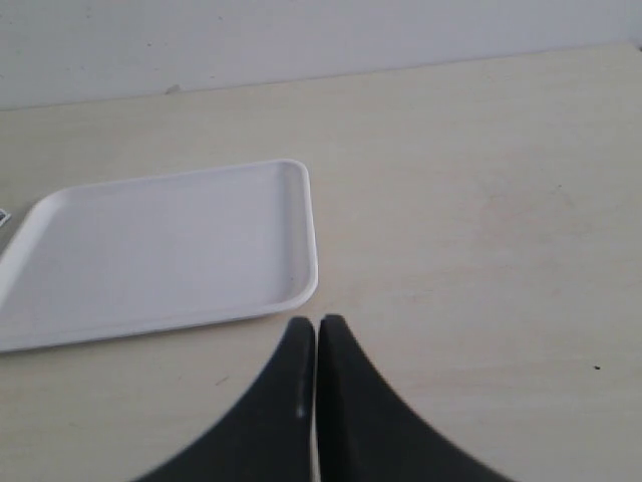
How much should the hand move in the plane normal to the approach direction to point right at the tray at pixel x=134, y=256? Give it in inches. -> left by 5.8 in; down by 3.8 in
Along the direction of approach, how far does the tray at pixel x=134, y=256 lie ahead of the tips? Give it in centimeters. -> approximately 27.1 cm
